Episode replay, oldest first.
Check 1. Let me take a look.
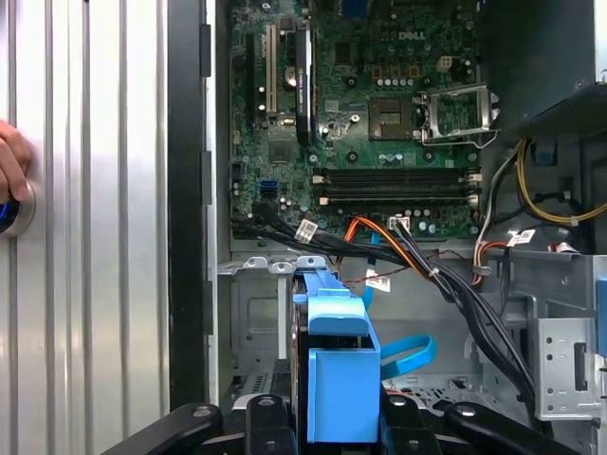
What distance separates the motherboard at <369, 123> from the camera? 37cm
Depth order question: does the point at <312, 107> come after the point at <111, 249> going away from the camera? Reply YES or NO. NO
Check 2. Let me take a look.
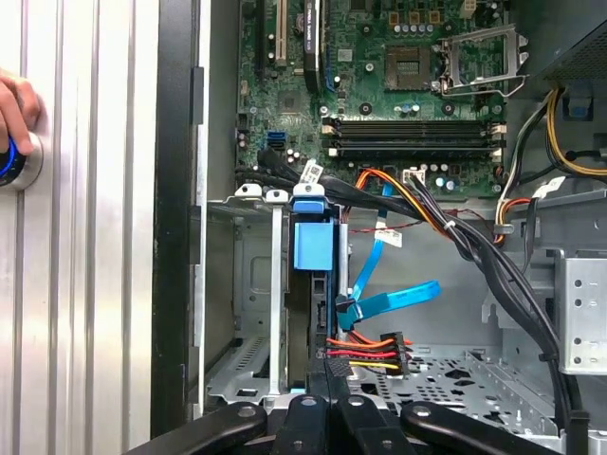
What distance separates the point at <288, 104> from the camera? 35cm
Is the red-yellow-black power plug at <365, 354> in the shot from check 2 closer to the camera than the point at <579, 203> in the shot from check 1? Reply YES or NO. YES
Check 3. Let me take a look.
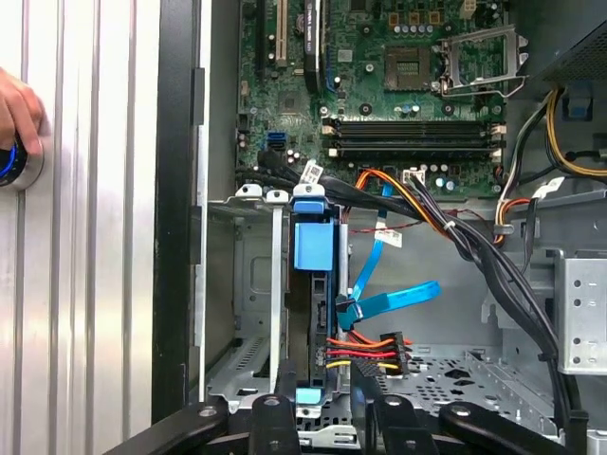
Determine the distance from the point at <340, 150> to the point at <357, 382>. 22cm
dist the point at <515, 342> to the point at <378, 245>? 15cm
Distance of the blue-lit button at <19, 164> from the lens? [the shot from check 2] 37cm
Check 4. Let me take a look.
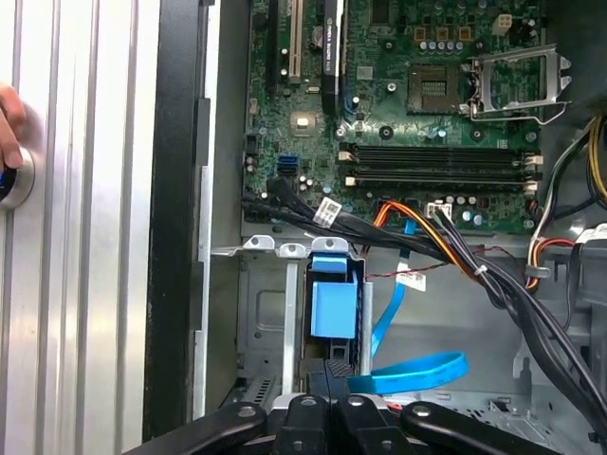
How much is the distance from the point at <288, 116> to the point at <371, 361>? 22cm
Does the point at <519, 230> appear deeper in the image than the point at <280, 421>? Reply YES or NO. YES
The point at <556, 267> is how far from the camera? 28cm
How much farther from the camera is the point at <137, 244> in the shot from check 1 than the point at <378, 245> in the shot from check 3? 10cm
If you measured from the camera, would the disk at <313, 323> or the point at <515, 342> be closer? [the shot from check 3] the disk at <313, 323>
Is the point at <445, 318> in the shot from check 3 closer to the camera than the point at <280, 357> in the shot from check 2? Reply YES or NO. NO
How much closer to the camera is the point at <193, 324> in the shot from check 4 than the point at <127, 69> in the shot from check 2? 22cm
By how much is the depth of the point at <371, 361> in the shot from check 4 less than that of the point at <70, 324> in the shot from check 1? 20cm
